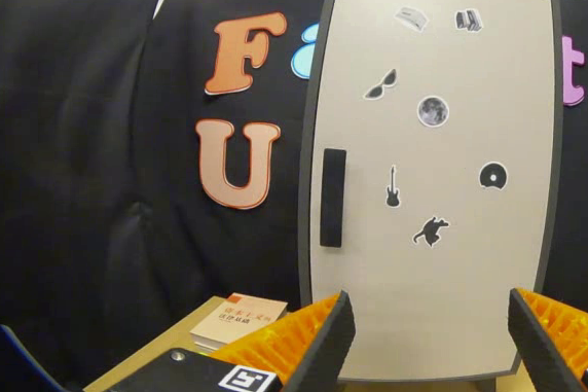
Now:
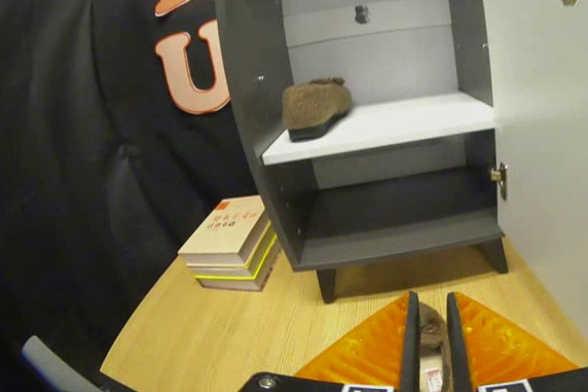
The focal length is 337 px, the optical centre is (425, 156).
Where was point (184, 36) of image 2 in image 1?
[228, 126]
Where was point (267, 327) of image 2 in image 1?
out of view
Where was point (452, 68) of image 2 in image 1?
hidden
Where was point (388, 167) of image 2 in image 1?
hidden
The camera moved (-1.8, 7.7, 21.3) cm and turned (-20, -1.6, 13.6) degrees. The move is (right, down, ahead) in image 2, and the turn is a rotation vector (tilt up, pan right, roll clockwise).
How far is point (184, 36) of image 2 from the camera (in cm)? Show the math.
Same point in image 1: (228, 126)
Lens distortion: too large to triangulate
Estimated depth ≈ 65.6 cm
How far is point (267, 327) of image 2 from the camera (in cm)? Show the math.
Same point in image 1: out of view, so can't triangulate
Estimated depth ≈ 43.9 cm
